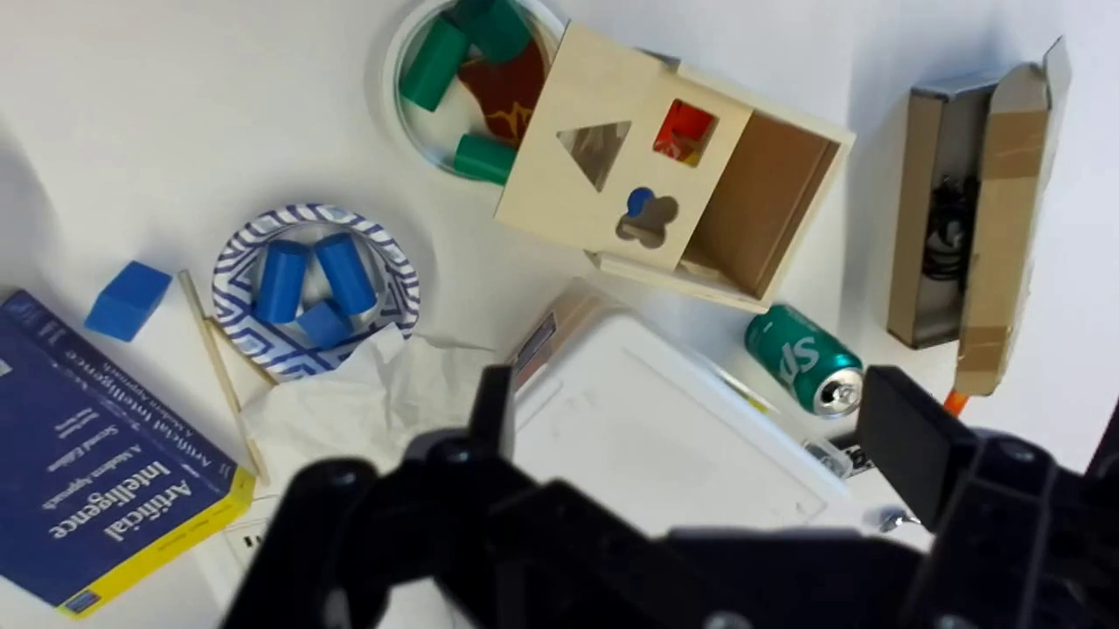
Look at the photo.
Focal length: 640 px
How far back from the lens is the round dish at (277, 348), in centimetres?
approx. 51.3 cm
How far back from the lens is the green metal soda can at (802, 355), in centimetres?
approx. 57.1 cm
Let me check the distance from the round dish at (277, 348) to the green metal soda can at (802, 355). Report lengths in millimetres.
approx. 445 mm
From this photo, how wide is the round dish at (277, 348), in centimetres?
approx. 14.6 cm
